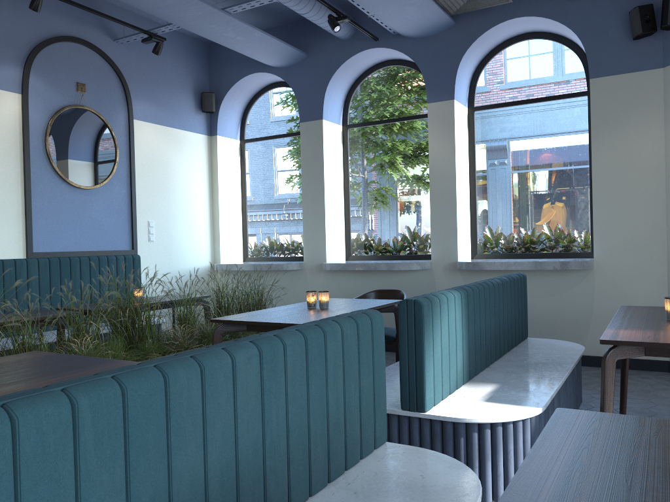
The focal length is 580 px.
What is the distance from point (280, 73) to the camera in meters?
7.09

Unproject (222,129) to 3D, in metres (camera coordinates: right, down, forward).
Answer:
(-1.49, -1.62, 7.70)

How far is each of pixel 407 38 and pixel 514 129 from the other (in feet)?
4.97

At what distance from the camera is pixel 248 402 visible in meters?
1.46

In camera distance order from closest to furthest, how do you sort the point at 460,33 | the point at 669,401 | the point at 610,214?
1. the point at 669,401
2. the point at 610,214
3. the point at 460,33

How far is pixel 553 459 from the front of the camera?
3.83 ft

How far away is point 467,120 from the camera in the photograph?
6.43 metres

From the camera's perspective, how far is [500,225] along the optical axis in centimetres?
631

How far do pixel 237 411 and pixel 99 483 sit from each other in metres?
0.40

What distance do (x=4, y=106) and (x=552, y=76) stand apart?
5.33 m

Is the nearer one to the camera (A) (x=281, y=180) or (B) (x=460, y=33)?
(B) (x=460, y=33)

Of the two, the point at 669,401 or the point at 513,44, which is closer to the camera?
the point at 669,401

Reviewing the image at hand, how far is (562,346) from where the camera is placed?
4.03 metres

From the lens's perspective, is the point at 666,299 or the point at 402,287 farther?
the point at 402,287

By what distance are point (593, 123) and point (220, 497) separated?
5.14m

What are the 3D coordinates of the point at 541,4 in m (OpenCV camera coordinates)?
(1.99, -2.38, 5.58)

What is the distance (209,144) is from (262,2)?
2591mm

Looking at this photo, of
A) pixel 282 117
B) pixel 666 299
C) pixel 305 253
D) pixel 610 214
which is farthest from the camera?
pixel 282 117

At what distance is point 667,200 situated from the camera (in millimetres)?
5092

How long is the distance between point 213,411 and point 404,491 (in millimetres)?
724

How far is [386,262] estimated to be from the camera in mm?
6198

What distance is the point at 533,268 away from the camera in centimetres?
538

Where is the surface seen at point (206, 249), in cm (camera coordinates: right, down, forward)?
(-167, -2, 755)
